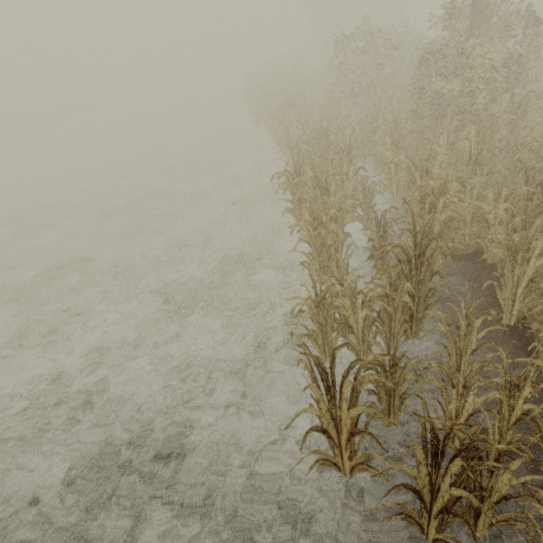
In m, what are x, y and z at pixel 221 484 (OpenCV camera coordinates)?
(-0.58, 2.45, 4.08)

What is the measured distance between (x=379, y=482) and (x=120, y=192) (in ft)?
48.8

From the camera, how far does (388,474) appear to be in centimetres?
396

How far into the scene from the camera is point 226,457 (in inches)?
172

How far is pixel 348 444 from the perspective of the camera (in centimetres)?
351

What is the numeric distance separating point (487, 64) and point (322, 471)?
10772 millimetres

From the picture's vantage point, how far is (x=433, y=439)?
265 cm

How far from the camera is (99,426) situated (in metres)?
5.01

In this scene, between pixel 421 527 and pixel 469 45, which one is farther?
pixel 469 45

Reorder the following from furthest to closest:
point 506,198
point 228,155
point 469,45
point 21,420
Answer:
point 228,155 > point 469,45 > point 506,198 > point 21,420

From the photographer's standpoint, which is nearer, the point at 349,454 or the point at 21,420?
the point at 349,454

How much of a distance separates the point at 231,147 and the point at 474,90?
11.2m

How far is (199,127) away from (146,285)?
20.5 metres

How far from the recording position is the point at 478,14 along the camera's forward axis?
458 inches

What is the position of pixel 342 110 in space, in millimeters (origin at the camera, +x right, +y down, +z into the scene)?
(2331, -5440, 13971)

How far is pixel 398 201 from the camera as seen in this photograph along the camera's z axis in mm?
9720

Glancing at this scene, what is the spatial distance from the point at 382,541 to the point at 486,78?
11.6 m

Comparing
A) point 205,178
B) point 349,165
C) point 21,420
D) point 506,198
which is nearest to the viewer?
point 21,420

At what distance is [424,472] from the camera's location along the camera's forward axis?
9.34ft

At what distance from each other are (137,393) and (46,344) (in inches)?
110

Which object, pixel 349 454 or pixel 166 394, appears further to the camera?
pixel 166 394

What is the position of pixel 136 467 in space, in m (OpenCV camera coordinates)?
(-1.70, 2.47, 4.38)

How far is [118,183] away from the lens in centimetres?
1678
